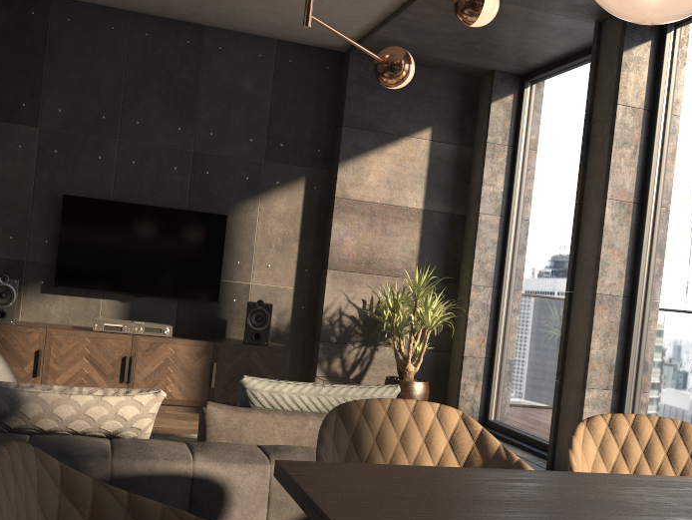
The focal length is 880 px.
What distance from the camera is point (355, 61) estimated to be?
24.3ft

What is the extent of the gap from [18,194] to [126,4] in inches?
65.9

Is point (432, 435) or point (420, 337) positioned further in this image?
point (420, 337)

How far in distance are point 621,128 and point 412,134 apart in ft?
7.64

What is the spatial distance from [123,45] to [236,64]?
2.94ft

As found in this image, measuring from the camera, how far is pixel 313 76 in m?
7.50

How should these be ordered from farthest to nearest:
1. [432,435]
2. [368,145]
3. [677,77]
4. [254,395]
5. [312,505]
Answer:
[368,145]
[677,77]
[254,395]
[432,435]
[312,505]

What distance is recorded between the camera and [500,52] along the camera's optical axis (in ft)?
22.5

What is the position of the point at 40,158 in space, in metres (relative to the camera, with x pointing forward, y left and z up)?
(6.90, 2.35, 0.78)

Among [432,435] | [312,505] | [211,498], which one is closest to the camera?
[312,505]

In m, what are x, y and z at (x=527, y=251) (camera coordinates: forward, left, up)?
(7.08, -1.47, 0.07)

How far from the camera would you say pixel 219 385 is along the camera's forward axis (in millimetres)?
6758

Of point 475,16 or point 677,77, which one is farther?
point 677,77

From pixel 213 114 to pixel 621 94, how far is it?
3299 mm

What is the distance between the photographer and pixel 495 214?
7392 millimetres

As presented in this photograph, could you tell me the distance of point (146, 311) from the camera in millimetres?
7119

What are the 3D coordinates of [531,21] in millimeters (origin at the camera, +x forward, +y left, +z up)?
(6038, -1268, 1619)

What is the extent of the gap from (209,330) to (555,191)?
9.82 feet

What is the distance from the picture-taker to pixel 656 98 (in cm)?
557

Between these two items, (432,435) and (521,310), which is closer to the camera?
(432,435)

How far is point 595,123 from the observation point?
5808mm

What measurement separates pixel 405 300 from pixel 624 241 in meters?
2.05

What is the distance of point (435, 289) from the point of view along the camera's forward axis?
7041 mm
